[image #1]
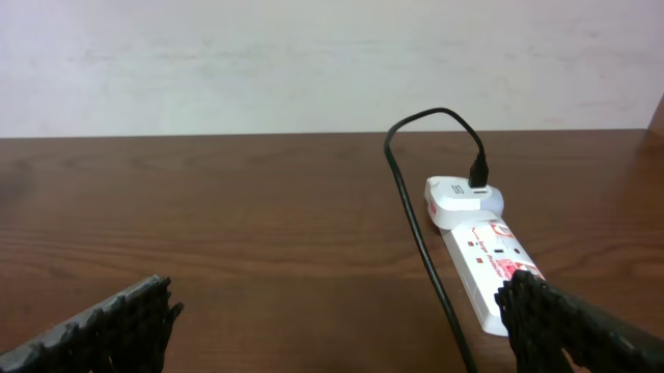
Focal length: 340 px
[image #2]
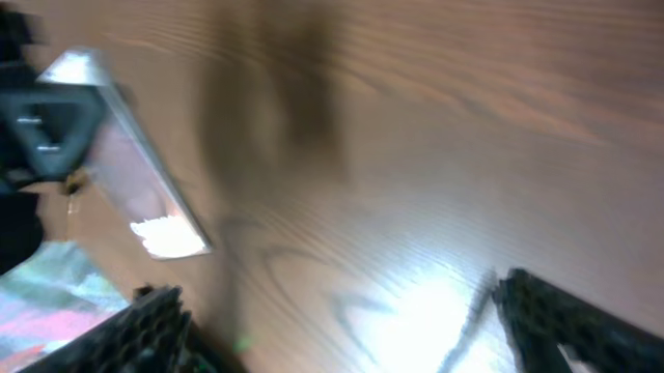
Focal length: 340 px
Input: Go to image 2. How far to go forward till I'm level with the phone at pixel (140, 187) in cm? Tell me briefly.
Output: The phone at pixel (140, 187) is 14.8 cm ahead.
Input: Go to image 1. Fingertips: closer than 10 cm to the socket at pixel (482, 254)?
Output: No.
